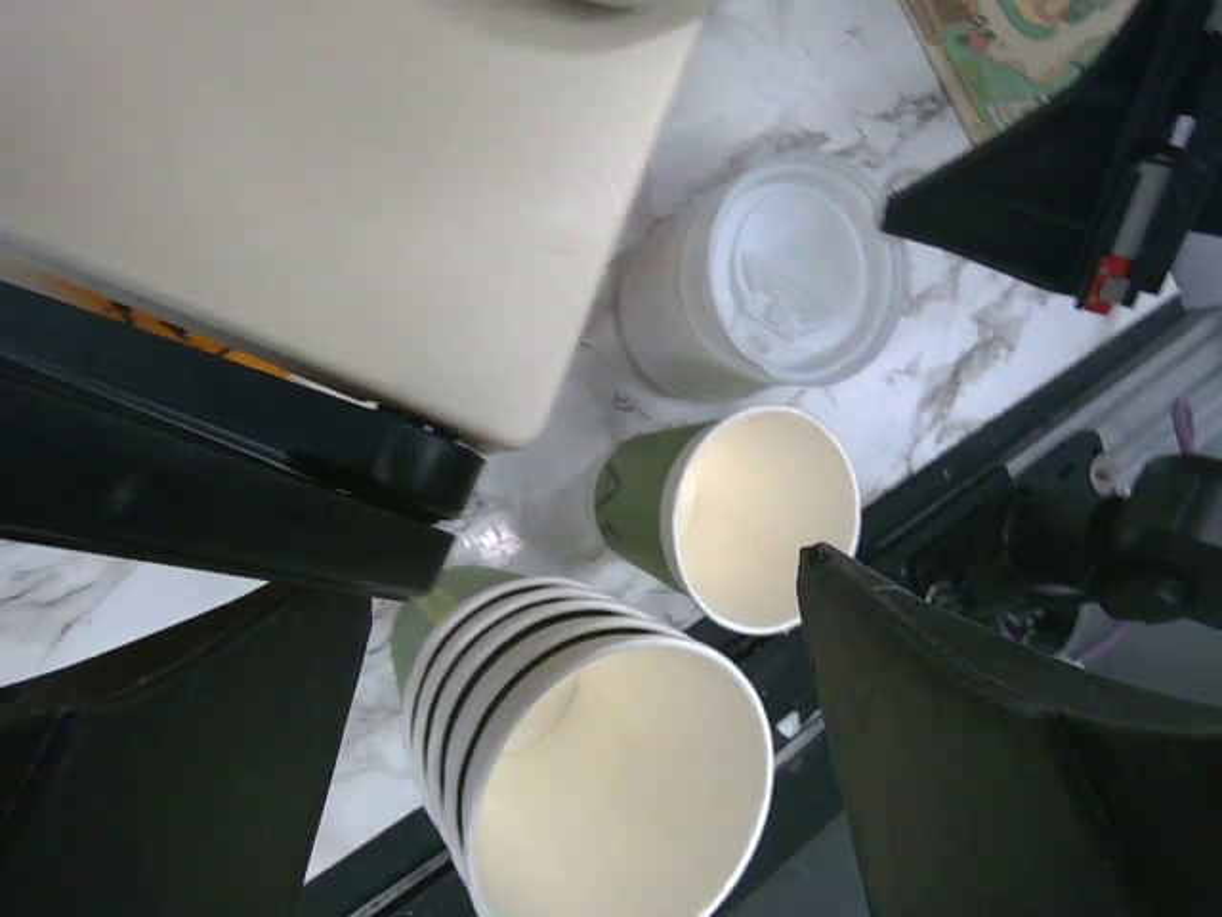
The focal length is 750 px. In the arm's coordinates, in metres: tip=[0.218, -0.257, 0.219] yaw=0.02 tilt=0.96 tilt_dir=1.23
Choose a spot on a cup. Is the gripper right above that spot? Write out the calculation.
Cup: pixel (715, 507)
Going straight down, the gripper lands at: (400, 510)
Gap right in the picture ≈ 0.126 m
Gap up in the picture ≈ 0.000 m
Picture right, in the arm's axes = (cos(yaw), sin(yaw)) = (cos(0.02), sin(0.02)) = (1.000, 0.020)
Picture up, in the arm's axes = (-sin(yaw), cos(yaw)) = (-0.020, 1.000)
Move = gap right × picture right + gap up × picture up = 0.126 × (1.000, 0.020) + 0.000 × (-0.020, 1.000) = (0.126, 0.003) m
New position = tip + move = (0.218, -0.257) + (0.126, 0.003) = (0.344, -0.254) m
Distance to move = √(0.126² + 0.003²) = 0.126 m
Lined up (within 0.02 m)? 0.126 ≥ 0.02, so no
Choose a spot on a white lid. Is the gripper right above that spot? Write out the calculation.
White lid: pixel (804, 268)
Going straight down, the gripper lands at: (400, 510)
Gap right in the picture ≈ 0.147 m
Gap up in the picture ≈ 0.101 m
Picture right, in the arm's axes = (cos(yaw), sin(yaw)) = (cos(0.02), sin(0.02)) = (1.000, 0.020)
Picture up, in the arm's axes = (-sin(yaw), cos(yaw)) = (-0.020, 1.000)
Move = gap right × picture right + gap up × picture up = 0.147 × (1.000, 0.020) + 0.101 × (-0.020, 1.000) = (0.145, 0.104) m
New position = tip + move = (0.218, -0.257) + (0.145, 0.104) = (0.363, -0.153) m
Distance to move = √(0.145² + 0.104²) = 0.178 m
Lined up (within 0.02 m)? 0.178 ≥ 0.02, so no
